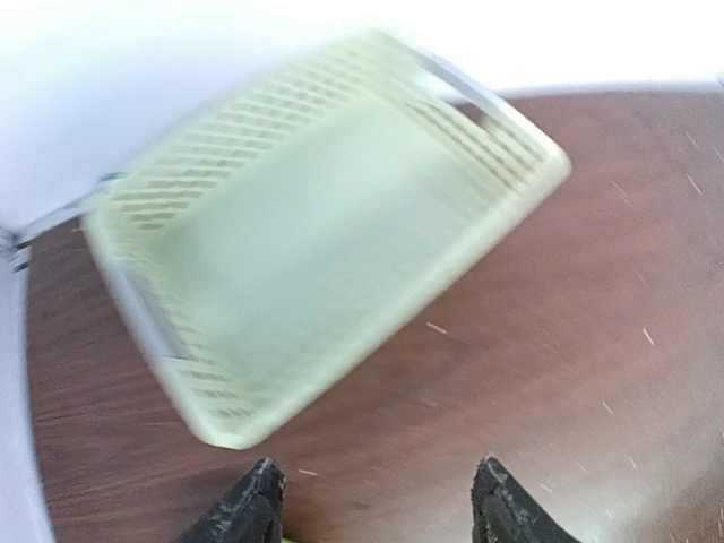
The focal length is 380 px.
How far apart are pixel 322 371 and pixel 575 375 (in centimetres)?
20.4

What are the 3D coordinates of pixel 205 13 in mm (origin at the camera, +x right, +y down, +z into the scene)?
(-130, -210, 225)

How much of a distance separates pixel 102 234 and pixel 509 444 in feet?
1.115

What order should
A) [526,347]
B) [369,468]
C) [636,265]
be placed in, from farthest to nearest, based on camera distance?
1. [636,265]
2. [526,347]
3. [369,468]

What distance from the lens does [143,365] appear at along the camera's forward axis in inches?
10.60

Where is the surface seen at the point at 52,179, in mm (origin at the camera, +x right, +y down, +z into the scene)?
(-343, -111, 299)

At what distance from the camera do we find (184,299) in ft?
0.938

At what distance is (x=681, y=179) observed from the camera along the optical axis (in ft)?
1.093

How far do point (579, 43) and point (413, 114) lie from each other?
25.1cm

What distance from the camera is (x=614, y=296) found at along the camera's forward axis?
288 mm

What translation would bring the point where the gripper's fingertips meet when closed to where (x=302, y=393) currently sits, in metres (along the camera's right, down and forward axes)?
(-0.037, 0.004, 0.095)

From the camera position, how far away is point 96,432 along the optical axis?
0.249m

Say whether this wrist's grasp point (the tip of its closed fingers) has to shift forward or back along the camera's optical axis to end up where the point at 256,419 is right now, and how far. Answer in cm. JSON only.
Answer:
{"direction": "forward", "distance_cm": 8.8}

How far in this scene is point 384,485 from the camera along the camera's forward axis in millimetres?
244

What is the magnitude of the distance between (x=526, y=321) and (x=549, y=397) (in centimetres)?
6.3

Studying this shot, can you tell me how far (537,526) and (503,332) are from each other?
0.761 feet

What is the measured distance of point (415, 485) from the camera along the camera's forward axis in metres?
0.244

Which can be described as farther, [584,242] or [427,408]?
[584,242]

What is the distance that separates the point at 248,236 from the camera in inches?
11.97

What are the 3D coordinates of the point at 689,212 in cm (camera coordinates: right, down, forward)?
(35.6, -7.9, 31.9)

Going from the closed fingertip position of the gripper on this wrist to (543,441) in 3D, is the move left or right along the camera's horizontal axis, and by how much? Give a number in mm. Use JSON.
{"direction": "right", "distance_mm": 129}

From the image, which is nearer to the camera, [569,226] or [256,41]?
[256,41]

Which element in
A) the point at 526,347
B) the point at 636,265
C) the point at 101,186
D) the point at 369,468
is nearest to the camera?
the point at 369,468

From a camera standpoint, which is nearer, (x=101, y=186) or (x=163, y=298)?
(x=163, y=298)

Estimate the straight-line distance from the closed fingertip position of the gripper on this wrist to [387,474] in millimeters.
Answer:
175

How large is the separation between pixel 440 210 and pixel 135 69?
29.1 cm

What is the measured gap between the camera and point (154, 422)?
10.04 inches
